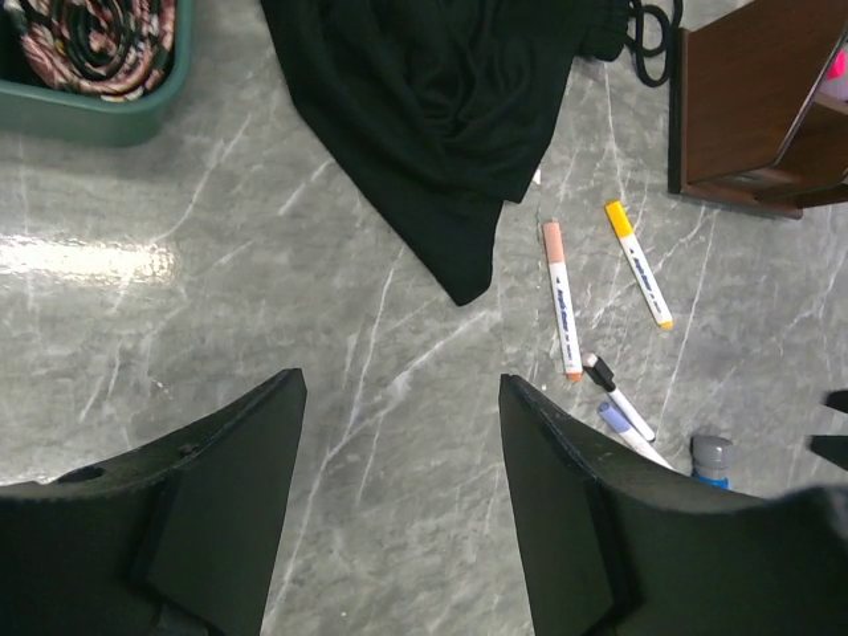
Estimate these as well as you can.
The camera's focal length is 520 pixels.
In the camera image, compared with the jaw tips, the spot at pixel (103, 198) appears higher.
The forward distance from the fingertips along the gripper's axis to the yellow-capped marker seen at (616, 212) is 26 cm.
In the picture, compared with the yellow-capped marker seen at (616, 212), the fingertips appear lower.
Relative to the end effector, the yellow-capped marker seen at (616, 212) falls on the right.
